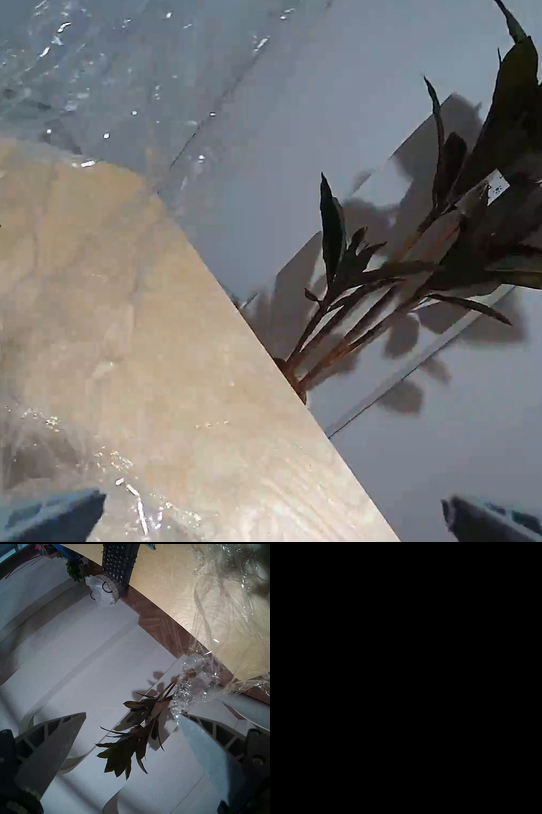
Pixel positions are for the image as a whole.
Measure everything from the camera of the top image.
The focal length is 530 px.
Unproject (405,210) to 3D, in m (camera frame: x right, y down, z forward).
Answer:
(0.388, -0.183, 1.529)

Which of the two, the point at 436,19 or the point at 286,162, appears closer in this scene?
the point at 436,19

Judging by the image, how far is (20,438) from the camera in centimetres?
22.7

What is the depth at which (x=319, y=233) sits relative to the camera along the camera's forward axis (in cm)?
169.0

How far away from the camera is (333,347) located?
1.559 m

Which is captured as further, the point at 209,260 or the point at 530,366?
the point at 209,260

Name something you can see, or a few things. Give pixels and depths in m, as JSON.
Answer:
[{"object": "table", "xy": [225, 450], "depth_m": 0.314}]

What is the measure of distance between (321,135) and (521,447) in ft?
4.045

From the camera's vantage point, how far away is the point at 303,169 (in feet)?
6.311

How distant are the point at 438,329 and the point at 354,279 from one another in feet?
0.998

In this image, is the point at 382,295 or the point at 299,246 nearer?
the point at 382,295

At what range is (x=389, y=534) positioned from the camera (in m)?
0.363

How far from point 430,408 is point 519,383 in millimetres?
286

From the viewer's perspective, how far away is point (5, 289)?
292mm

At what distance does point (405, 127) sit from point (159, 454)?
1639 millimetres

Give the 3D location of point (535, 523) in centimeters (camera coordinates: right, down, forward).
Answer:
(4.6, 4.3, 8.2)

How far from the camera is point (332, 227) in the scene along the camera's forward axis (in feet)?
4.477

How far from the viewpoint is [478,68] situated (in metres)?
1.485
